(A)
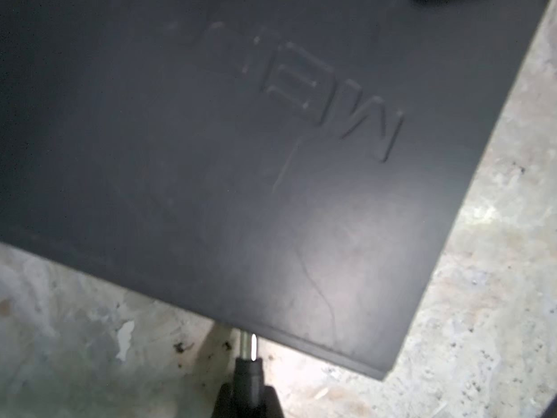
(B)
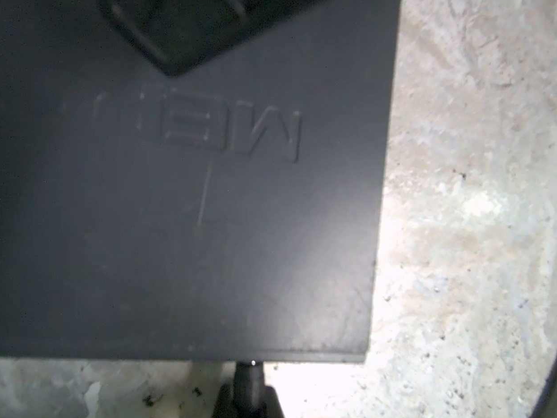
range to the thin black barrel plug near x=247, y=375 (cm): 7.8
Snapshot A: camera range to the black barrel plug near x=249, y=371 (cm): 7.7
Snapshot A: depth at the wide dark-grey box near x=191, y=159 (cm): 6.2
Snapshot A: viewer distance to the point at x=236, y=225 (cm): 6.5
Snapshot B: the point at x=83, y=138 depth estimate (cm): 6.6
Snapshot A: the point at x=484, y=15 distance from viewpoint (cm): 8.1
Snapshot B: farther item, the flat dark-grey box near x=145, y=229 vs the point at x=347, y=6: point at x=347, y=6
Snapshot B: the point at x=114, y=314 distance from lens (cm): 6.6
